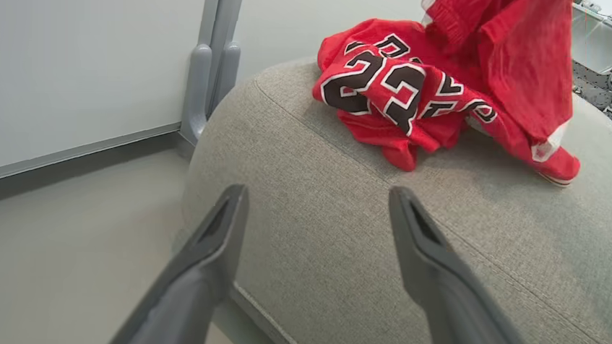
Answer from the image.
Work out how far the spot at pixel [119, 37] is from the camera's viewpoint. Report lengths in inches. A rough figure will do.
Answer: 19
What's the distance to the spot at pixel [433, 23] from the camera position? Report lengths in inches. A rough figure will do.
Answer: 13
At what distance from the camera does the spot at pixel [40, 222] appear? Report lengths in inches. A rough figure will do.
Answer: 20
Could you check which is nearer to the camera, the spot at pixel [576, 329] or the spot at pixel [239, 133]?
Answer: spot at pixel [576, 329]
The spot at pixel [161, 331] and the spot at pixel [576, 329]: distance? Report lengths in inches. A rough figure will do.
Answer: 12
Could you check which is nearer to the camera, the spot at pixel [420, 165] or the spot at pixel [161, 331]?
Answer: spot at pixel [161, 331]
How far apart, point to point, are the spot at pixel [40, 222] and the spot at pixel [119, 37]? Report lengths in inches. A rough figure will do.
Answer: 11
